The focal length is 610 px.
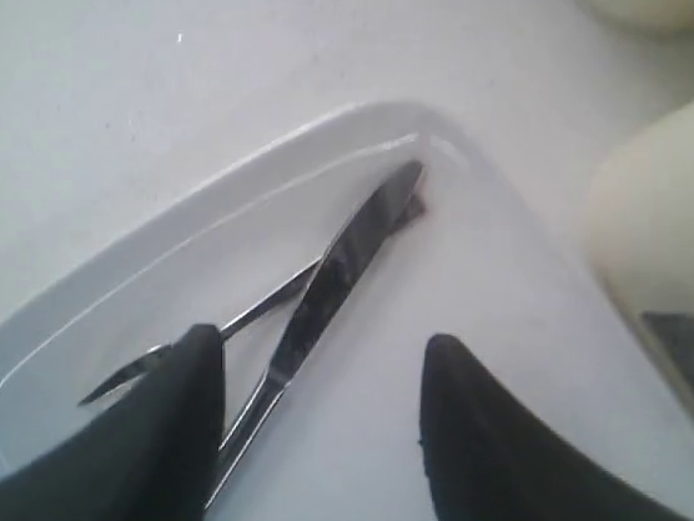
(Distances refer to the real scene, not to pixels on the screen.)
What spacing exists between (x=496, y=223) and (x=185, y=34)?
161mm

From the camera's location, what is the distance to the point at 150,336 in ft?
0.83

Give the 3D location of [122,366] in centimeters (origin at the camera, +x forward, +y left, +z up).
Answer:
(25.3, 9.2, -4.3)

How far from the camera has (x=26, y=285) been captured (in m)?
0.26

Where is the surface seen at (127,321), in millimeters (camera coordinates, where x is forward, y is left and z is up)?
(255, 91, -25)

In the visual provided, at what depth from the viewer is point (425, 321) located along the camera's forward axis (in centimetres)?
25.5

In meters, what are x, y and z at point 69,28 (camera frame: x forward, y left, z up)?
(0.272, 0.125, 0.104)

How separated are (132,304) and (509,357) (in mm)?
157

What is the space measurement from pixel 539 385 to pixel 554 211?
7.2 centimetres

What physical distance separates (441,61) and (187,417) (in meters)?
0.22

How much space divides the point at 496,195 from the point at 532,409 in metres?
0.09

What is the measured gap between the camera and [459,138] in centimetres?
26.7

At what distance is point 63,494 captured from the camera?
0.235ft

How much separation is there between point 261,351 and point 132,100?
4.87 inches

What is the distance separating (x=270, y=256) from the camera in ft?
0.85

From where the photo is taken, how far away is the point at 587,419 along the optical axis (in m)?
0.25

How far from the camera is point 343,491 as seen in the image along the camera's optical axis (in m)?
0.25

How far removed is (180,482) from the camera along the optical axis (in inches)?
3.06
